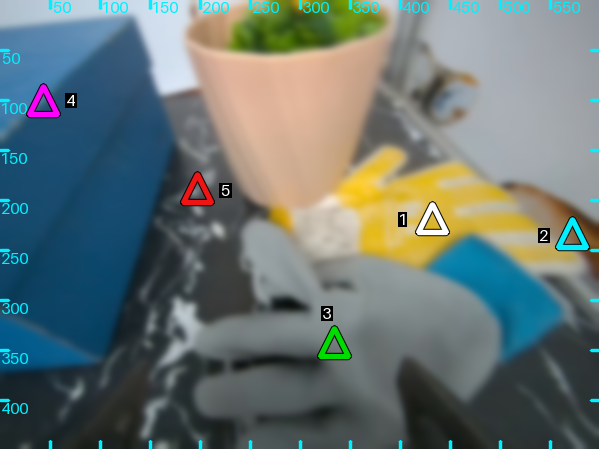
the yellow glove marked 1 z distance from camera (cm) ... 21
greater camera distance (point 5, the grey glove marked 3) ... point 5
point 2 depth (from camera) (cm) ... 25
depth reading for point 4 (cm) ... 12
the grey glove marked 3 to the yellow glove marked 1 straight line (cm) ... 13
